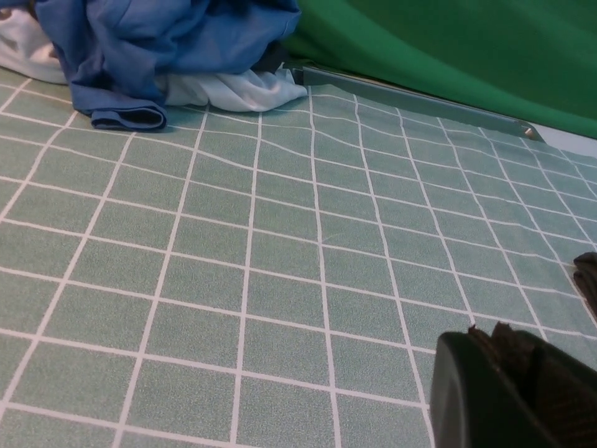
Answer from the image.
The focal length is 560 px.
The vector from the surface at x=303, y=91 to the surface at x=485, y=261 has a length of 26 centimeters.
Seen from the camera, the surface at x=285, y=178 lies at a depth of 45 centimeters.
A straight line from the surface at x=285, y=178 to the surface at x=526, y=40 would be 36 centimeters long.
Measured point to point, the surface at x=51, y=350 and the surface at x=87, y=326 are 2 centimeters apart.
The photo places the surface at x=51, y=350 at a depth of 27 centimeters.
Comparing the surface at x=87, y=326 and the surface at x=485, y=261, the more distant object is the surface at x=485, y=261.
